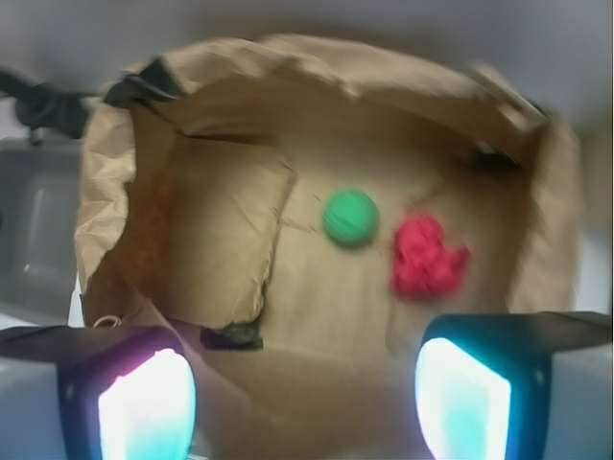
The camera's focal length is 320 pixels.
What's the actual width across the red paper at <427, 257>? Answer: 47 mm.
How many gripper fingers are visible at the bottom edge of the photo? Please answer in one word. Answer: Two
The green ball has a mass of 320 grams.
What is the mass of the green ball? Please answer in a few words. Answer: 320 grams
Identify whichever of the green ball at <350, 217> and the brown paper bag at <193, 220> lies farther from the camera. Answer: The brown paper bag.
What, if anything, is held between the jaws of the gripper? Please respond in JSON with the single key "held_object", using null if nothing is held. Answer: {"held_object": null}
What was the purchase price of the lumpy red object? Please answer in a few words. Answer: The photo cannot show its price.
